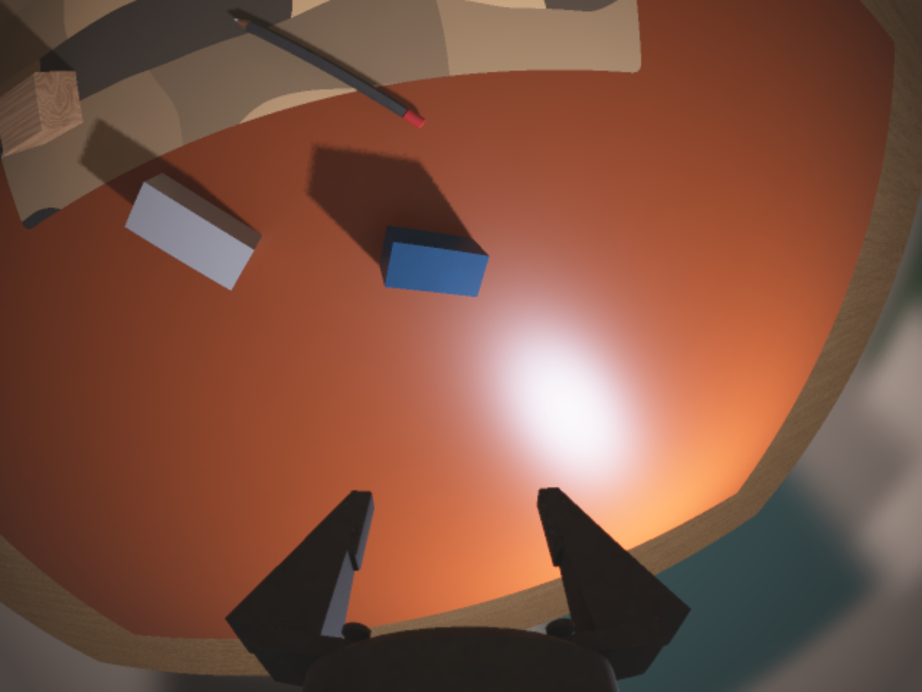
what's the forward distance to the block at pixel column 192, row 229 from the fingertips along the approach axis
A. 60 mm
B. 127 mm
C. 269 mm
B.
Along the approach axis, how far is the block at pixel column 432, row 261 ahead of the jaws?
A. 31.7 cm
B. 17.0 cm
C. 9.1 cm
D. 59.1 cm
B.
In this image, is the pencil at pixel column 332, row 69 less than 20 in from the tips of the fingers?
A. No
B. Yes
B.
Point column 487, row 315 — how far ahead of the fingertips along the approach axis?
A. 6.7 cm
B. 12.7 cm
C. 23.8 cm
C.
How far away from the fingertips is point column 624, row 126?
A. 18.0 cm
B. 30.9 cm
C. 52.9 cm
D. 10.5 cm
B.
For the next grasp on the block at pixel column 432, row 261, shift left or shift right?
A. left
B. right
A.
